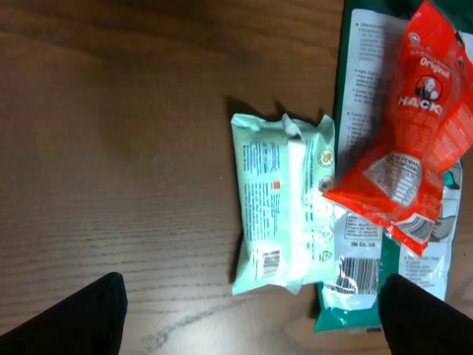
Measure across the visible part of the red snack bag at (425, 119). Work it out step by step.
True span ≈ 14.6 cm
Edges: (370, 219), (464, 50)
Apparent span = √((464 − 370)² + (219 − 50)²) = 193 px
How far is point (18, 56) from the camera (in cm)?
19.4
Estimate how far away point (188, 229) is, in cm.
23.5
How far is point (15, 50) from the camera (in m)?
0.193
